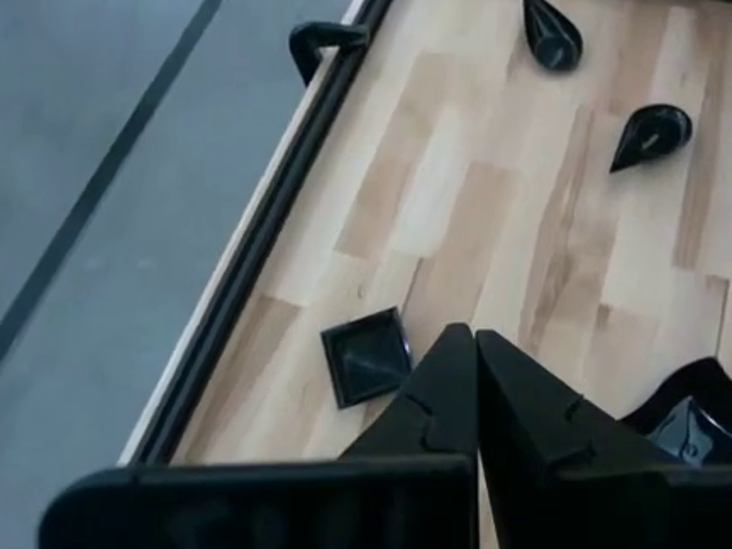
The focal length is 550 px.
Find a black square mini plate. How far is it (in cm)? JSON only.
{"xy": [366, 346], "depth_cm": 41.5}
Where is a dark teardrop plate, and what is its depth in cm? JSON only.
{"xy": [554, 41], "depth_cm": 50.3}
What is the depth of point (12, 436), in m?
1.36
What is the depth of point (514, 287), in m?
0.43
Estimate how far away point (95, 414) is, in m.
1.34
